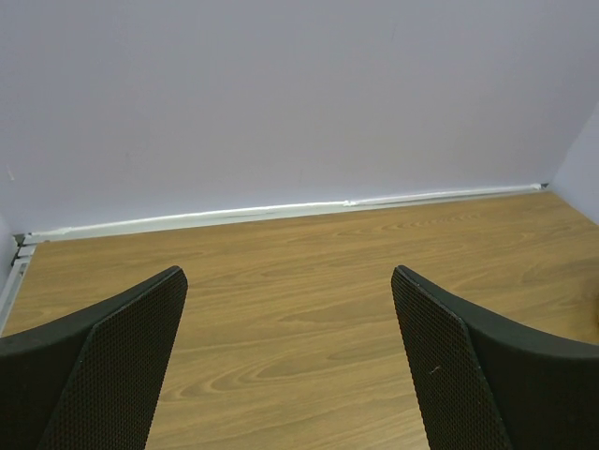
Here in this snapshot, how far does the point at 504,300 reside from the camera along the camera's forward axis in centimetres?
59.7

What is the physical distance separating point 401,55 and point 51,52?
525mm

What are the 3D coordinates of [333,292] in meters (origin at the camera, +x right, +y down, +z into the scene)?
(0.049, 0.097, 0.577)

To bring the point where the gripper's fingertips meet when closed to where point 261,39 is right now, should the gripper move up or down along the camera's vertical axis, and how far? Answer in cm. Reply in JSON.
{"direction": "up", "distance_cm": 30.1}

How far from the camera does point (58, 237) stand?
62.4 centimetres

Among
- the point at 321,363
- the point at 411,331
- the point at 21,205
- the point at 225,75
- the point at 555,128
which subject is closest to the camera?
the point at 411,331

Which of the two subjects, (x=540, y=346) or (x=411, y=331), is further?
(x=411, y=331)

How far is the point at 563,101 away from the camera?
0.775 m

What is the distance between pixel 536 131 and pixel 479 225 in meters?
0.266

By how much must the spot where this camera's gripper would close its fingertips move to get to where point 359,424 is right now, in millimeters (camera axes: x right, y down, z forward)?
(73, 209, 274)

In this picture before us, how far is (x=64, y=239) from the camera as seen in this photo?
62.1 cm

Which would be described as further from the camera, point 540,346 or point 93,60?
point 93,60

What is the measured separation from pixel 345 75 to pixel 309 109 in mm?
82

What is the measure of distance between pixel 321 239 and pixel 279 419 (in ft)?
1.081

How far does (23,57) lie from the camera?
0.481 m

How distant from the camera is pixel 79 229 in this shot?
64.0 cm

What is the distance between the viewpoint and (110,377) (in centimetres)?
9.3

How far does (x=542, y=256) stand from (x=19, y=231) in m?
0.952

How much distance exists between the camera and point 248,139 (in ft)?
2.092

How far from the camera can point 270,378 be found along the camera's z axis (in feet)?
1.496

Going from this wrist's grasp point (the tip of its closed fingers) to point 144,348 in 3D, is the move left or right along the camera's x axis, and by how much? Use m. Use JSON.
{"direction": "left", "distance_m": 0.043}

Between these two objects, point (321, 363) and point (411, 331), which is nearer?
point (411, 331)

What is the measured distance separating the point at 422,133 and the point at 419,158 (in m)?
0.058

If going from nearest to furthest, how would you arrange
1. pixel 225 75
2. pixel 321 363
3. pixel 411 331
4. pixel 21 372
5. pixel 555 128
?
pixel 21 372
pixel 411 331
pixel 321 363
pixel 225 75
pixel 555 128

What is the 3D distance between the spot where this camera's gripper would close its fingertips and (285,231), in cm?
53.4

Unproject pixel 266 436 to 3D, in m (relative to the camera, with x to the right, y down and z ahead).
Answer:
(-0.040, 0.228, 0.403)

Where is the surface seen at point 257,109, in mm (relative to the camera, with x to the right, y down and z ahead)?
(-74, -201, 609)
